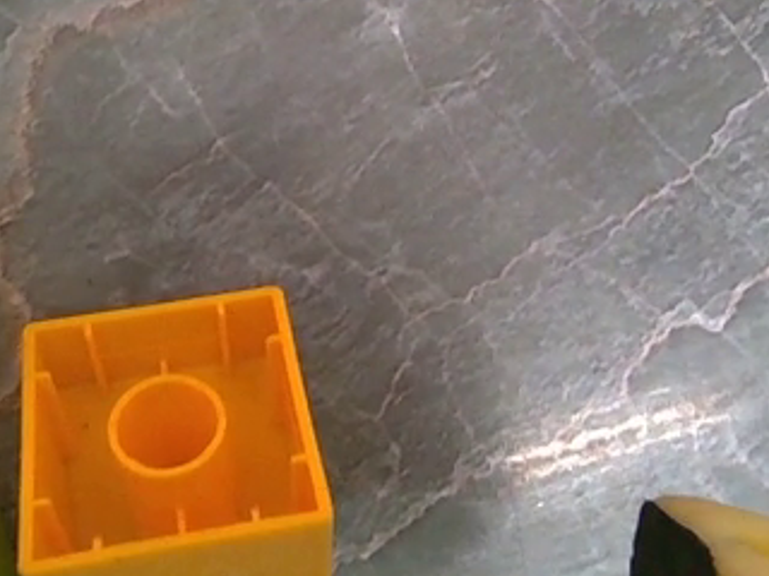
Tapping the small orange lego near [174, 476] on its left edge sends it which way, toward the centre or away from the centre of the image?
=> Toward the centre
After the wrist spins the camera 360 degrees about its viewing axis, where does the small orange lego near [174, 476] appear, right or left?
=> Left
